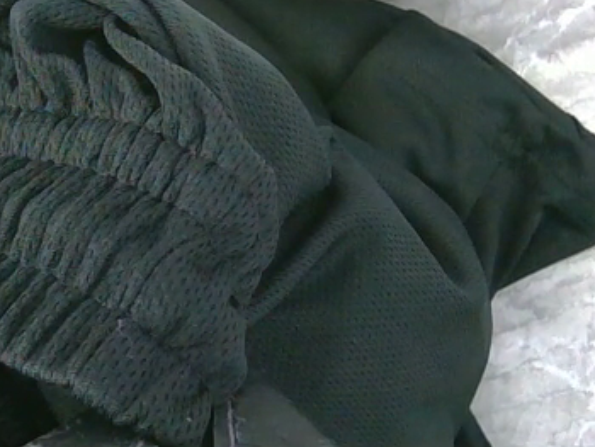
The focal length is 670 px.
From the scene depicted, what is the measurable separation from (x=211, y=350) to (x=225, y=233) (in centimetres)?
2.0

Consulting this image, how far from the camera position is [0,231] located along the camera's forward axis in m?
0.105

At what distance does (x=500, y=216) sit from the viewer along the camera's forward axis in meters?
0.237

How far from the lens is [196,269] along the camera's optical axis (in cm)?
10.5

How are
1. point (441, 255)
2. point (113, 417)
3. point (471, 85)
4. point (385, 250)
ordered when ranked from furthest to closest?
point (471, 85)
point (441, 255)
point (385, 250)
point (113, 417)

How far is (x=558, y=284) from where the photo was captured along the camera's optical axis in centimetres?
24.9

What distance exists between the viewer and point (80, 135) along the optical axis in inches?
4.36

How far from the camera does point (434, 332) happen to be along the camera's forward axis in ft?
0.596

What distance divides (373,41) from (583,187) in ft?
0.291

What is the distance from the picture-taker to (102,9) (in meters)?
0.120

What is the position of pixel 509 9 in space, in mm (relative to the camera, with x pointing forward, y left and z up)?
(253, -76, 77)

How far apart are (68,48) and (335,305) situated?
0.086m

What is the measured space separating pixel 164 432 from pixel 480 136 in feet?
0.595

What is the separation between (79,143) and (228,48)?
39 mm

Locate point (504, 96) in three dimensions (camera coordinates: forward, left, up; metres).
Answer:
(0.237, -0.070, 0.043)

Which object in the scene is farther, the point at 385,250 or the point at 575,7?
the point at 575,7

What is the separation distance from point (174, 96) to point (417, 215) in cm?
11.4

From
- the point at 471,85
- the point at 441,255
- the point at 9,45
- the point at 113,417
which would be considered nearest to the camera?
the point at 113,417

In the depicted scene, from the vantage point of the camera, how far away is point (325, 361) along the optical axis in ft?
0.533

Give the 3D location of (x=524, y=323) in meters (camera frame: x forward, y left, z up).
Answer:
(0.251, -0.082, -0.037)

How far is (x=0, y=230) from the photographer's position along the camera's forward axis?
4.12 inches

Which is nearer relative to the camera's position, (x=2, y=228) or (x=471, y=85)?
(x=2, y=228)
